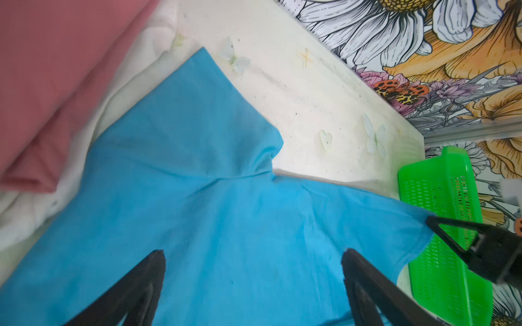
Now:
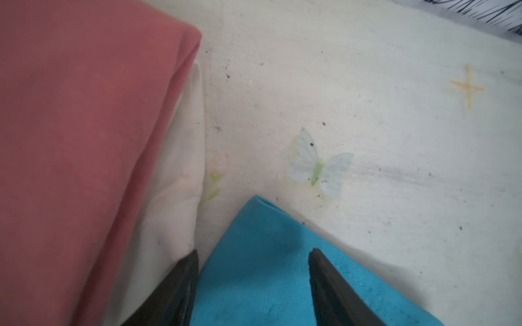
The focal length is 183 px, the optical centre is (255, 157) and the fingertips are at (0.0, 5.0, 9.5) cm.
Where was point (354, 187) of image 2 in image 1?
[250, 75]
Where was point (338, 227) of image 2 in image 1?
[240, 88]
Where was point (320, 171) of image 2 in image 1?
[234, 60]
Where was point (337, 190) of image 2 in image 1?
[241, 72]
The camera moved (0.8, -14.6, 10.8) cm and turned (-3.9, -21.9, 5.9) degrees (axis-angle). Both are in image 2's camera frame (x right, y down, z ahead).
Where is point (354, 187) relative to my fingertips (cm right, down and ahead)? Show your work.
Same point in image 1: (250, 75)
Lens distortion: small, but non-square pixels can throw off triangulation
Estimated depth ≈ 12.2 cm
Right of the camera = (x - centre x) × depth / focal length = (354 - 255) × 12.2 / 183 = 6.6 cm
Down from the camera = (y - centre y) × depth / focal length = (187 - 157) × 12.2 / 183 = 2.0 cm
From the fingertips = (right, down, depth) - fingertips = (6.6, 2.0, 12.2) - (0.0, 5.0, 9.5) = (6.6, -3.0, 2.7) cm
If I closed now, would that point be between the fingertips? no
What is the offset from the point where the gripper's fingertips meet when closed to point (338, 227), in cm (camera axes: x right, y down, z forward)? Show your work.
Same point in image 1: (240, 88)
Lens distortion: small
Without the rotation = (240, 88) rotated by (3.9, 21.9, -5.9) degrees = (304, 69)
Disparity in y = 69 - 227 = -158 px
Pixels from centre = 69 - 157 = -88 px
Depth = (focal length × move down - pixels from centre × move ahead) / disparity = (183 × (-14.6) - (-88) × 10.8) / (-158) = (-2671.8 - (-950.4)) / (-158) = -1721.4 / (-158) = 10.9 cm
Right of the camera ≈ 4.9 cm
Down from the camera ≈ 3.9 cm
From the fingertips = (right, down, depth) - fingertips = (4.9, 3.9, 10.9) - (0.0, 5.0, 9.5) = (4.9, -1.1, 1.4) cm
If I closed now, would that point be between the fingertips? no
